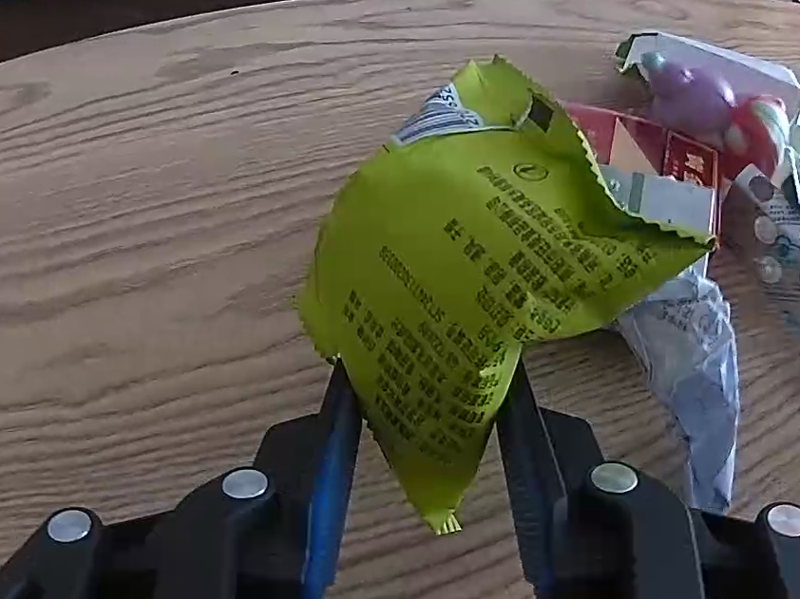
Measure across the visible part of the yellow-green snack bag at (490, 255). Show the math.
Physical size ≈ 6.6 cm
Edges: (361, 400), (587, 149)
Size in the image = √((587 - 361)² + (400 - 149)²) = 338 px
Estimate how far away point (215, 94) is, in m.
0.262
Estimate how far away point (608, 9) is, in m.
0.370
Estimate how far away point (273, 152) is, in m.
0.239
